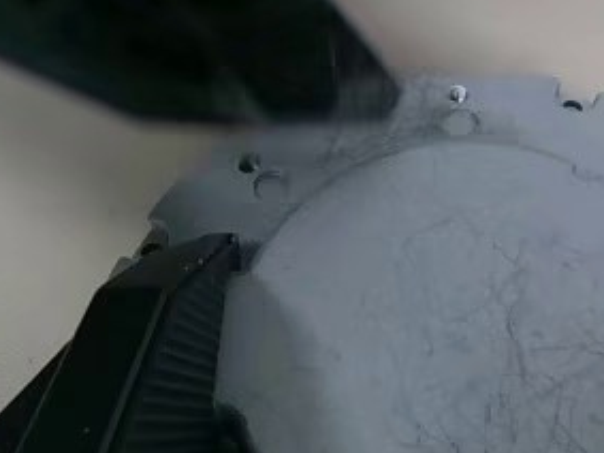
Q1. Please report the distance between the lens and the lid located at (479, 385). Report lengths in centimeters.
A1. 8.6

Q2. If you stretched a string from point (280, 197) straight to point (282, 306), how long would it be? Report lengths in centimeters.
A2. 1.8

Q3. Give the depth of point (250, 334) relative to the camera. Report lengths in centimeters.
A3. 9.1

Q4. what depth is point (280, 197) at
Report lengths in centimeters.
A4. 10.5

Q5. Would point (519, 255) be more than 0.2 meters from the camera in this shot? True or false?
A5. False.

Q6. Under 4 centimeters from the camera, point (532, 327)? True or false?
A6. False.

